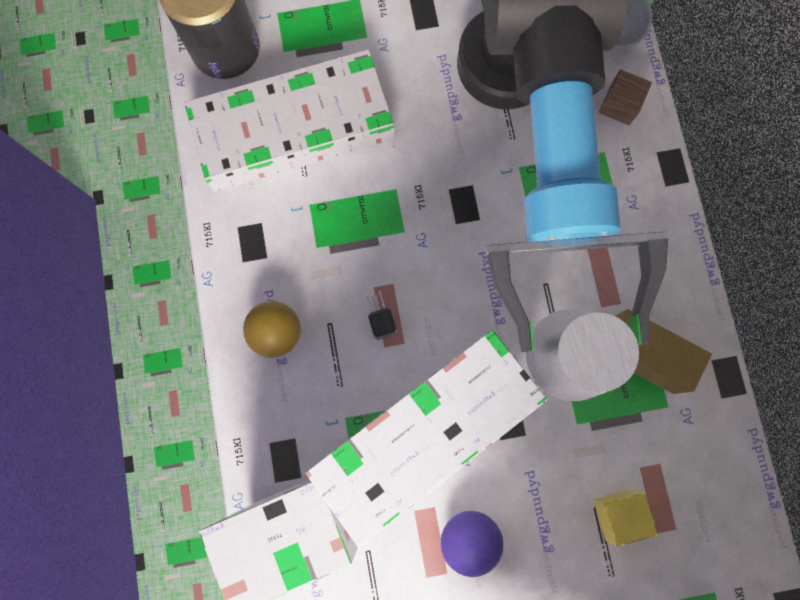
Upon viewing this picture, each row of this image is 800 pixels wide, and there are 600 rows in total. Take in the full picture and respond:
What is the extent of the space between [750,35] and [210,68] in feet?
2.06

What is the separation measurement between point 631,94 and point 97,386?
102.8 centimetres

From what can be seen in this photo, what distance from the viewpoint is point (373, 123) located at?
0.70 meters

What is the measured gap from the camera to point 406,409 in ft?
1.55

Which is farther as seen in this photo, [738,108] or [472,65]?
[738,108]

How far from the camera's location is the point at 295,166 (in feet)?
2.37

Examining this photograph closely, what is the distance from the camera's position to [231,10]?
0.65m

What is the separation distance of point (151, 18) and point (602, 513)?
4.469 feet

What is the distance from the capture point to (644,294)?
456 mm

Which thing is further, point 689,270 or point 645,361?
point 689,270

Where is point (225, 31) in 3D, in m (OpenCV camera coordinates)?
(-0.165, -0.254, 0.664)

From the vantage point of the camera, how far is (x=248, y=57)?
72.6cm

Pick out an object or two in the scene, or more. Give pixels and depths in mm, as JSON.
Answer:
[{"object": "block", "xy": [625, 97], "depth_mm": 702}]

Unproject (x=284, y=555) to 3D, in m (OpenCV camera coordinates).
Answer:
(-0.082, 0.181, 0.499)

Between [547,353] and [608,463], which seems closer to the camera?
[547,353]

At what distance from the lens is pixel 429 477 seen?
1.523 ft

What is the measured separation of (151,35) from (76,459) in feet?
2.91

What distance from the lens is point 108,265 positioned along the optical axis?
139.5cm
